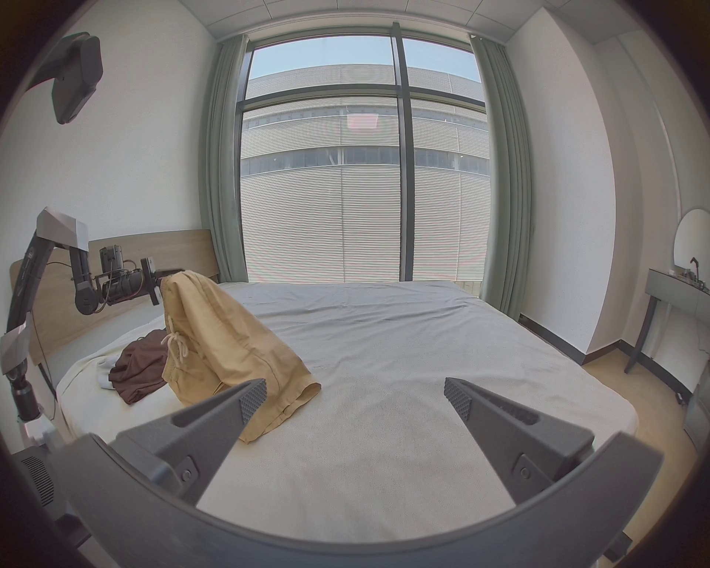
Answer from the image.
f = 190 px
The nearer to the camera, of the spot at pixel [435, 146] and the spot at pixel [186, 238], is the spot at pixel [186, 238].
The nearer to the camera, of the spot at pixel [317, 131] and the spot at pixel [293, 304], is the spot at pixel [293, 304].
The range from the camera to the spot at pixel [373, 120] is 1.32 m.
Measured from the camera, the spot at pixel [491, 154] is 1.17 m away.
The spot at pixel [307, 184] and the spot at pixel [186, 238] sit about 1.04 m from each other.
In this image, the depth of the spot at pixel [307, 184] is roughly 1.45 m.
